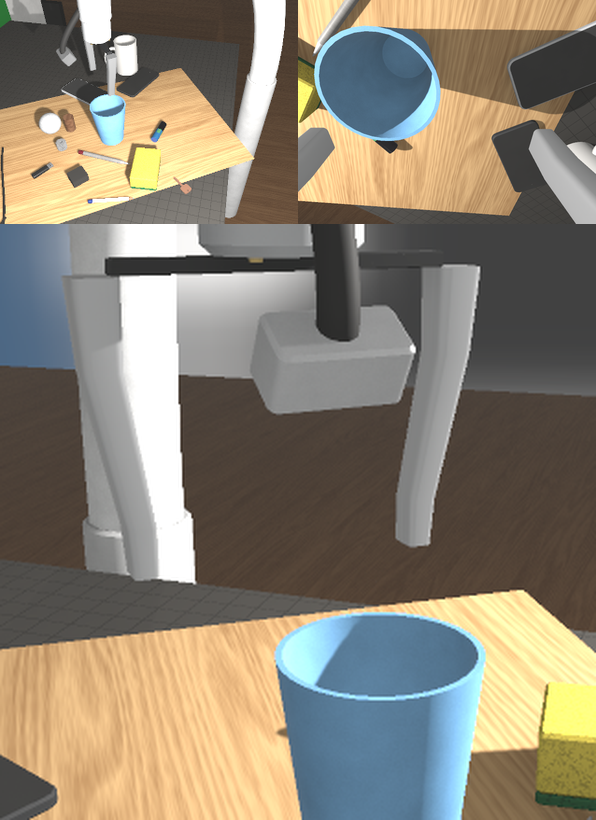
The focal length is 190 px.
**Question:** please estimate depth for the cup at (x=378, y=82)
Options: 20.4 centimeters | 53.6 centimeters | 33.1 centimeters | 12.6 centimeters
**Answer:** 20.4 centimeters

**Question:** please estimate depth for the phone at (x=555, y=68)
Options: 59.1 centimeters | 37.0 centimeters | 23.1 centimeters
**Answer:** 23.1 centimeters

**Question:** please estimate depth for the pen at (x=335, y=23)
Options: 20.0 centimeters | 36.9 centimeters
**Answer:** 20.0 centimeters

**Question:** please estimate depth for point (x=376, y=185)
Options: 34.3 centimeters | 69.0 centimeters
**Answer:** 34.3 centimeters

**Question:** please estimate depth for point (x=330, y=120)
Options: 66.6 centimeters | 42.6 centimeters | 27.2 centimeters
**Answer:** 27.2 centimeters

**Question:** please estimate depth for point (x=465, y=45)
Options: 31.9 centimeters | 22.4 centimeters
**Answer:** 22.4 centimeters

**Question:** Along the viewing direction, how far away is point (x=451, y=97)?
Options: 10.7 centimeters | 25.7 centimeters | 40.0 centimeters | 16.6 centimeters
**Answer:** 25.7 centimeters

